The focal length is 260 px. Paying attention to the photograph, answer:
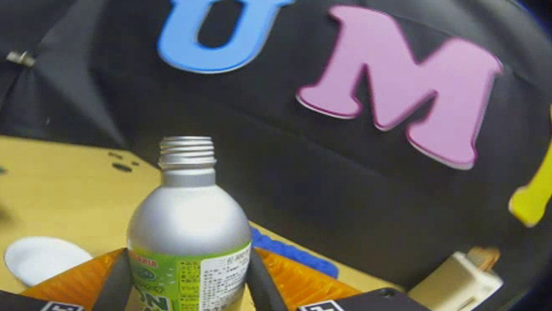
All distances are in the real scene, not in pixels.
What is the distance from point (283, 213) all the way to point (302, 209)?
41mm

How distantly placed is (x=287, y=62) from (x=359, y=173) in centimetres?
25.1

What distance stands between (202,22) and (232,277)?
552 millimetres

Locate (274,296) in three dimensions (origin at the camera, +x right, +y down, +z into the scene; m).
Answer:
(0.005, 0.068, 0.094)

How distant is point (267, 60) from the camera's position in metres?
0.44

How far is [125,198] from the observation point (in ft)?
1.24

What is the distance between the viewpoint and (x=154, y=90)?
0.52 metres

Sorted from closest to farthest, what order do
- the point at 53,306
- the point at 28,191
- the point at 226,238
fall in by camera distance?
1. the point at 53,306
2. the point at 226,238
3. the point at 28,191

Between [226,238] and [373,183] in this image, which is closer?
[226,238]

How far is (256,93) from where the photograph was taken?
0.46 meters

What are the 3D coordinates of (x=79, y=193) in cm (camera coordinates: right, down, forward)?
(-30.8, 6.8, 31.0)

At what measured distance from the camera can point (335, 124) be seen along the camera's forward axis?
0.42 m

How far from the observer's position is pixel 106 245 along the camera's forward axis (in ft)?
0.77

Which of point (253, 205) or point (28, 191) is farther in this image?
point (253, 205)

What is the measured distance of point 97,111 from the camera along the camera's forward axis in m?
0.54

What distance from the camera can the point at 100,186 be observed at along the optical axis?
1.207 ft

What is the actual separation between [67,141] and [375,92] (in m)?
0.78

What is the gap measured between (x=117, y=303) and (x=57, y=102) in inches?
27.55

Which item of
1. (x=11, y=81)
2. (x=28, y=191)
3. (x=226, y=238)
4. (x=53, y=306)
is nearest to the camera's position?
(x=53, y=306)

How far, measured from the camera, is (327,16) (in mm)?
390

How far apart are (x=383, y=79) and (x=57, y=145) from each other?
71.3cm

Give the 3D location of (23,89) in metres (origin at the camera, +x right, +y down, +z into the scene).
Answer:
(-0.674, -0.242, 0.409)

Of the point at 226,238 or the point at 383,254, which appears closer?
the point at 226,238
